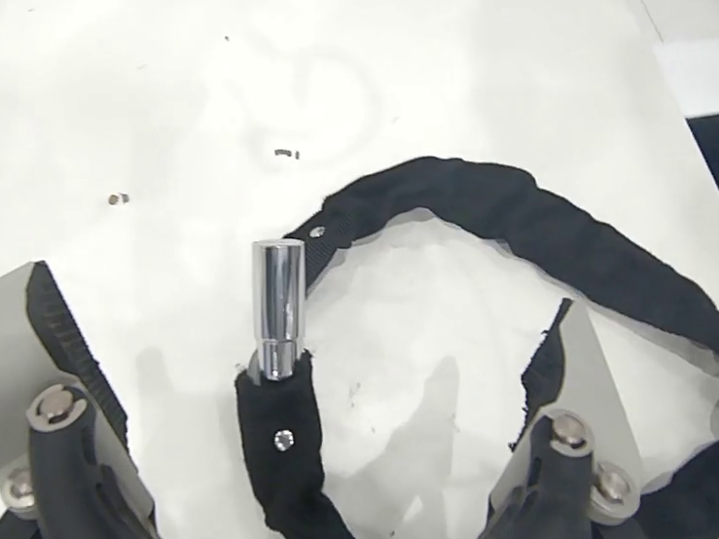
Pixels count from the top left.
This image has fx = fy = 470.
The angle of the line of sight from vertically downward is 20°.
